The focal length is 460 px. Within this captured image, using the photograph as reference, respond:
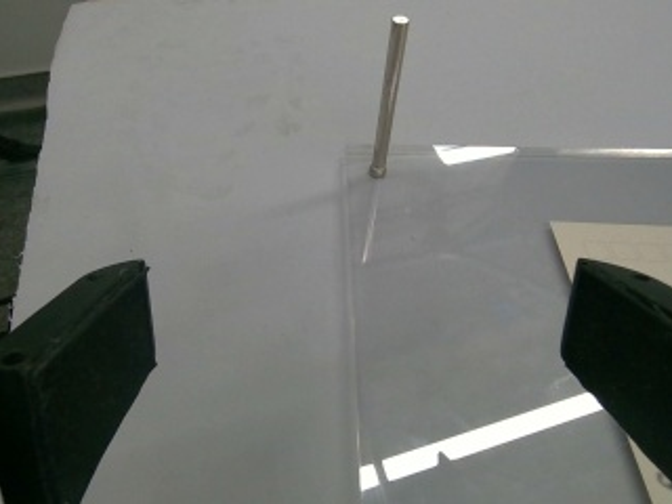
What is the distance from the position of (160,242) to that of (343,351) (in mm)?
87

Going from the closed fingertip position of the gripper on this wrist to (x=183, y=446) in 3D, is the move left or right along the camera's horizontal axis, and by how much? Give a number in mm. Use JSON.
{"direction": "left", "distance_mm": 48}

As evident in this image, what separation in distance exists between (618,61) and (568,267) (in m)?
0.178

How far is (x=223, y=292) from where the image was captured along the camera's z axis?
16.7 cm

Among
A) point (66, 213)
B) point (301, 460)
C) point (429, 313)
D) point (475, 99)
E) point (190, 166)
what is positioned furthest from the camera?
point (475, 99)

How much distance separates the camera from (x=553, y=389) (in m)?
0.150

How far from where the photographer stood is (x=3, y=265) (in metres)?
0.899

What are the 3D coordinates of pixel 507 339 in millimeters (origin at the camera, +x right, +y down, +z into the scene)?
(59, 30, 161)

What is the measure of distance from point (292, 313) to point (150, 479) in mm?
68

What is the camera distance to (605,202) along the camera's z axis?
20.6 centimetres

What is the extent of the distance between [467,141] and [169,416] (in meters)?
0.182

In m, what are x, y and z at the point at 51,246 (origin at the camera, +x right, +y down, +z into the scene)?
(-0.116, -0.002, 0.177)

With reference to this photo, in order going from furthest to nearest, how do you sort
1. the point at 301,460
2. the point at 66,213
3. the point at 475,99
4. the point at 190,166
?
the point at 475,99
the point at 190,166
the point at 66,213
the point at 301,460

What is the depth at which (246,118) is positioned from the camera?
23.5 centimetres

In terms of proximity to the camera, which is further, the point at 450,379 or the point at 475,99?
the point at 475,99

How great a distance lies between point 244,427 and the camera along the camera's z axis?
0.450ft

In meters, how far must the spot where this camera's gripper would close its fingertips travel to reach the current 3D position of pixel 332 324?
0.050

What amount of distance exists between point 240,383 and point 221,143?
4.92 inches

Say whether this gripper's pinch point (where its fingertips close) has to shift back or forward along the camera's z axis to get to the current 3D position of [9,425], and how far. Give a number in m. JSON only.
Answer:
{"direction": "back", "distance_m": 0.060}

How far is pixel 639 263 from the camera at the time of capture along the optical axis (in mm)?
185

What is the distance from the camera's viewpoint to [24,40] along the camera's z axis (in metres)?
1.147

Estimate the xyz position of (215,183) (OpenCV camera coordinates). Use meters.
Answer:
(-0.055, -0.031, 0.203)

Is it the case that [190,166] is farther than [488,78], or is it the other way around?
[488,78]

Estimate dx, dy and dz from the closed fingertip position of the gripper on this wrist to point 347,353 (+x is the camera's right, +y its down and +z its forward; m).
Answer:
(0.001, 0.027, 0.040)

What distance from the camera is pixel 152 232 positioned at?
0.603ft

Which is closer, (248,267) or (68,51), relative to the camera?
(248,267)

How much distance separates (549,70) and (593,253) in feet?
0.462
